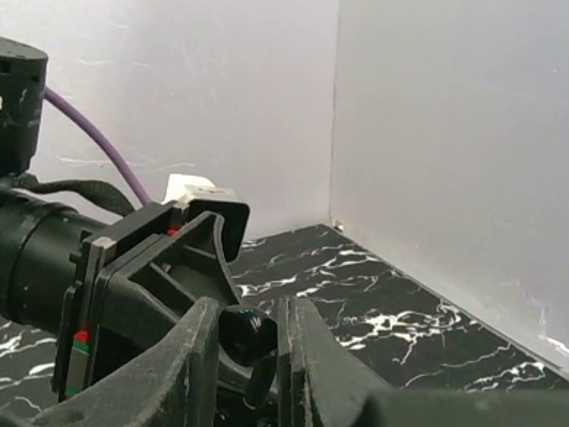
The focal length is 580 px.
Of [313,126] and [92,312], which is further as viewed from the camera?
[313,126]

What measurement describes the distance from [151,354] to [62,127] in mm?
603

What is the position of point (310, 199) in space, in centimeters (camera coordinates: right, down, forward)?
(3.9, -2.0, 86.0)

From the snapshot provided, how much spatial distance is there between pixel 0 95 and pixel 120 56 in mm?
441

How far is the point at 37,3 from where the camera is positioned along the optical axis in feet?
1.94

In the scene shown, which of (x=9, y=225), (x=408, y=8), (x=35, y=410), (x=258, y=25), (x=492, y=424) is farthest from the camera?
(x=258, y=25)

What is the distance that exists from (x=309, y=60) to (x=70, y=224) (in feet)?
1.89

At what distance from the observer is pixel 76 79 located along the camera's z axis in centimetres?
63.6

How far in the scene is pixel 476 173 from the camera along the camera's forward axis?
2.079 feet

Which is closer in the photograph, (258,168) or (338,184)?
(258,168)

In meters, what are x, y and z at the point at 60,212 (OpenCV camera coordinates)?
(-0.102, 0.000, 0.262)

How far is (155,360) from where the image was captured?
96 mm

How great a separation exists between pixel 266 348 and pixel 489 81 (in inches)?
21.05

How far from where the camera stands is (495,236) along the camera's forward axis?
2.040 feet

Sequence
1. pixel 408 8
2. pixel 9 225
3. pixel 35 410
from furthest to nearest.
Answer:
1. pixel 408 8
2. pixel 35 410
3. pixel 9 225

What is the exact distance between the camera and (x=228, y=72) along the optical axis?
2.382 ft

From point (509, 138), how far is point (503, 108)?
3.0 centimetres

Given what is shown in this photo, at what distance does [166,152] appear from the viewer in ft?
2.36

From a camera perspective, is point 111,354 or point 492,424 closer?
point 492,424

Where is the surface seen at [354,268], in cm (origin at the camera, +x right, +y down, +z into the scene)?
(8.8, 6.9, 72.2)

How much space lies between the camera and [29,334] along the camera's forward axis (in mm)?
578

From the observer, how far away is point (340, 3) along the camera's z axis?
2.533ft

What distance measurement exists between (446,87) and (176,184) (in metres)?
0.43
